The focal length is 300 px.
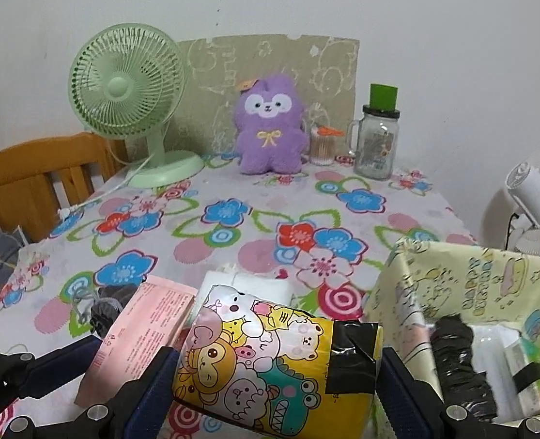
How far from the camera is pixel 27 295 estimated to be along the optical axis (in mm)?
297

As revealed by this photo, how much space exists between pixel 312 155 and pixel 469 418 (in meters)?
0.596

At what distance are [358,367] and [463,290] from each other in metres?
0.183

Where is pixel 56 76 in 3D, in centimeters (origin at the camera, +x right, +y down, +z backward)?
(-56.5, -42.0, -58.7)

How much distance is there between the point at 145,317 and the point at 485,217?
2.981ft

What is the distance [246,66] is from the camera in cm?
60.1

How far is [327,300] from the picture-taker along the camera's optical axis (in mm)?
290

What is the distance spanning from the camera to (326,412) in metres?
0.082

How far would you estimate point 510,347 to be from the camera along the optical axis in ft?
0.595

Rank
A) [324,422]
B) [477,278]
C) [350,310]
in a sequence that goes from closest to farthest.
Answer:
1. [324,422]
2. [477,278]
3. [350,310]

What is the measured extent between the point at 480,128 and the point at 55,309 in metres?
0.916

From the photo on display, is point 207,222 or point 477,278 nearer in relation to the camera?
point 477,278

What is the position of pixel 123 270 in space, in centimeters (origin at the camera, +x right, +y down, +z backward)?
(-18.4, 5.7, -33.9)

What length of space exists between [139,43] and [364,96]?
1.545 feet

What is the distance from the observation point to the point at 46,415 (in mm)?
165

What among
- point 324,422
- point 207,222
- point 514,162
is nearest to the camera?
point 324,422

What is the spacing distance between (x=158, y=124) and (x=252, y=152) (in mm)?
183

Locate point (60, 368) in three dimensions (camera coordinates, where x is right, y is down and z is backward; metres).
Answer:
(-0.107, 0.069, -0.109)

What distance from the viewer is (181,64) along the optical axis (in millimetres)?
434

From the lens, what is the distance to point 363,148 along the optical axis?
54.4cm

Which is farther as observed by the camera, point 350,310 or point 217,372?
point 350,310

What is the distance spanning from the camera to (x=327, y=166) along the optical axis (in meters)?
0.613
